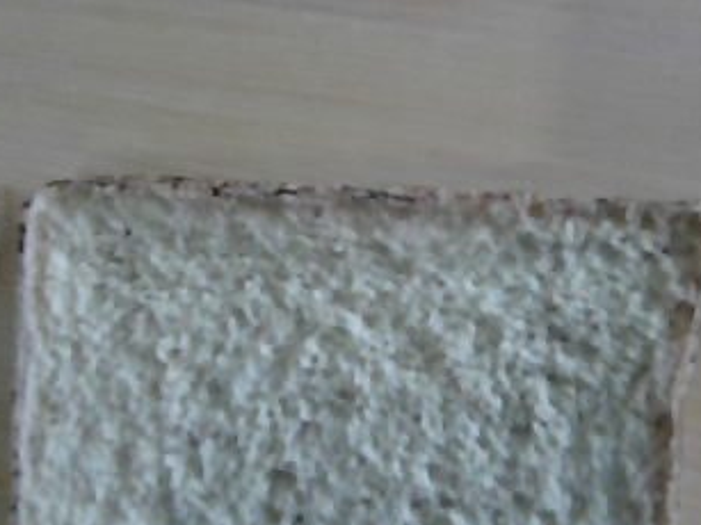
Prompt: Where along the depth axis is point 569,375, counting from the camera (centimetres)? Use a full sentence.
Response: Point 569,375 is at a depth of 16.7 centimetres.

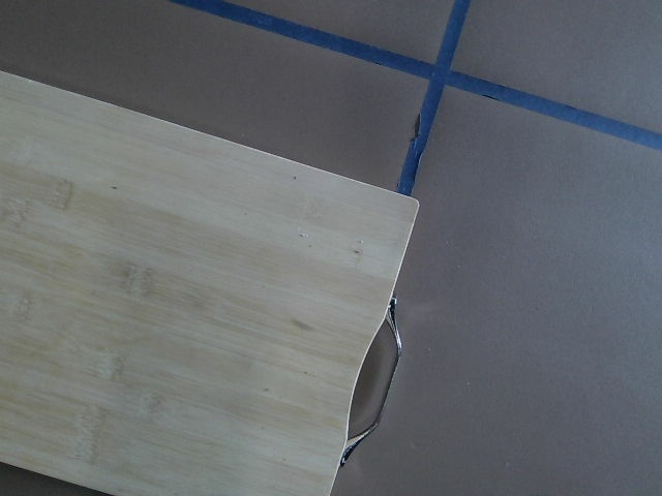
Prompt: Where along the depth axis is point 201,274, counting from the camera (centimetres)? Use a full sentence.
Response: Point 201,274 is at a depth of 30.9 centimetres.

